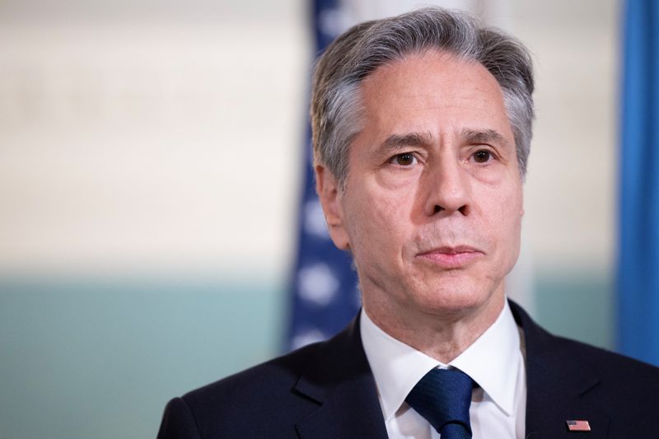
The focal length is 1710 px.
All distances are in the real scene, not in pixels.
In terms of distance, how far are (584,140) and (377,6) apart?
1.79 meters

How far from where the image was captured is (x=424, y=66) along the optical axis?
13.5 feet

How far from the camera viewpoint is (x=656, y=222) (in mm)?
5961

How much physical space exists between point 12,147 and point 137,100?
67cm

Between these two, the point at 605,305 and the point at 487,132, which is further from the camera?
the point at 605,305

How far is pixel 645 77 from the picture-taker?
20.1 feet

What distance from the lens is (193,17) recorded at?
8.67 meters

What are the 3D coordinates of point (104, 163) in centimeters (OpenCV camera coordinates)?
(-112, -28, 849)

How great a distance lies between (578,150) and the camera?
338 inches

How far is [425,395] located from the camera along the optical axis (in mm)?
3939

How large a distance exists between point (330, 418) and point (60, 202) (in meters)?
4.63

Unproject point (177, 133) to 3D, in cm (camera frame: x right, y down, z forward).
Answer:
(-76, -44, 858)

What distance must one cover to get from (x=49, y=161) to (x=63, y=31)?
676mm

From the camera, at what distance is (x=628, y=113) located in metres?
6.18

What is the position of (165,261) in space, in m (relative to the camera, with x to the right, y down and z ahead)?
(-0.81, 0.21, 8.41)

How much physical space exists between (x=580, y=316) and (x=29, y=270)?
2755 mm

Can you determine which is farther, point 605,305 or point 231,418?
point 605,305

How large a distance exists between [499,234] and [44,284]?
4.92 m

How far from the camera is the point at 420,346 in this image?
4.08m

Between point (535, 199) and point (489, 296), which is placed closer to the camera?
point (489, 296)

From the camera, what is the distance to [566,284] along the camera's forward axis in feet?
27.9
